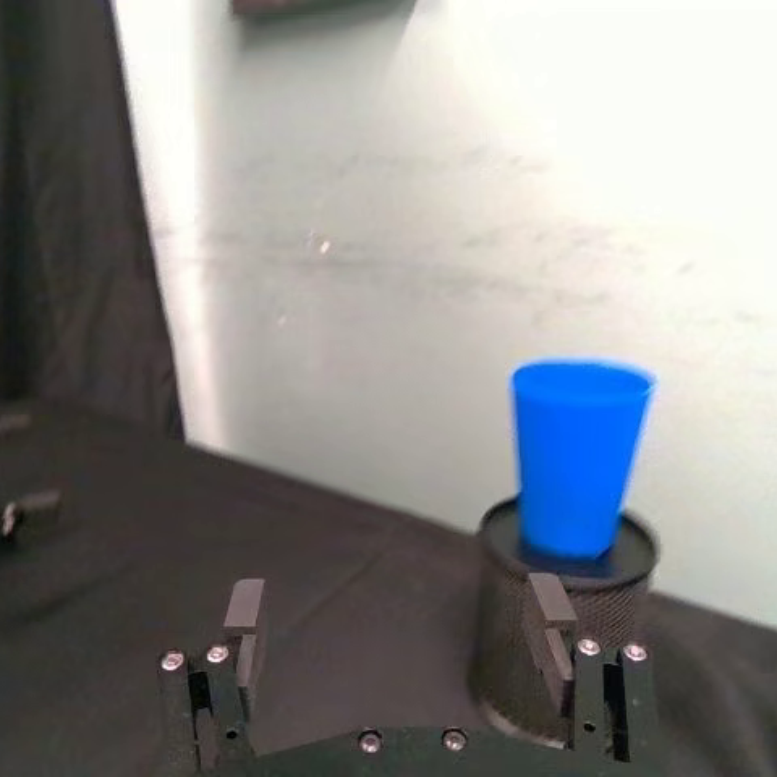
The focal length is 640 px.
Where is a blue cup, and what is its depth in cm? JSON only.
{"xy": [578, 408], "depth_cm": 26.8}
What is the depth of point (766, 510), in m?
0.645
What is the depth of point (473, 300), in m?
0.771
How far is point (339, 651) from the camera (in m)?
0.378
